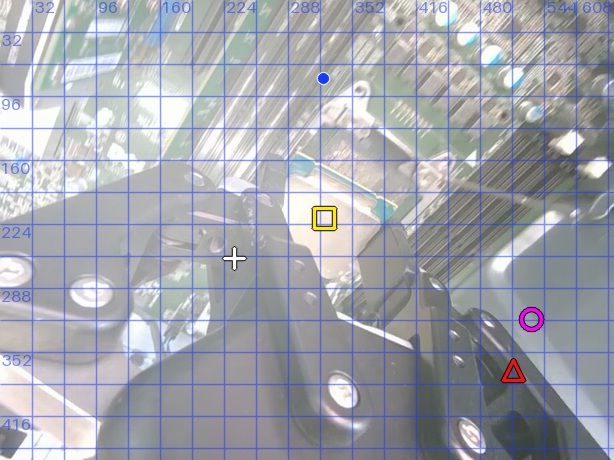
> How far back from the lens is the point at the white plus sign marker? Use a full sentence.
Along the camera's viewing axis, the point at the white plus sign marker is 10.9 centimeters out.
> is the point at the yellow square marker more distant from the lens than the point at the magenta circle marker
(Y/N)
N.
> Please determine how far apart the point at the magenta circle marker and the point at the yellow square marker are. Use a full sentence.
Between the point at the magenta circle marker and the point at the yellow square marker, the distance is 11.5 centimeters.
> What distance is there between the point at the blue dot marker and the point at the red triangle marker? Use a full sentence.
The estimated distance from the point at the red triangle marker to the point at the blue dot marker is 13.6 centimeters.
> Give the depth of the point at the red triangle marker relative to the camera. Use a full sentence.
The point at the red triangle marker appears at a camera distance of 9.8 centimeters.
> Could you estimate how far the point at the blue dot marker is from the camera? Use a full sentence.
The point at the blue dot marker is at a depth of 17.1 centimeters.
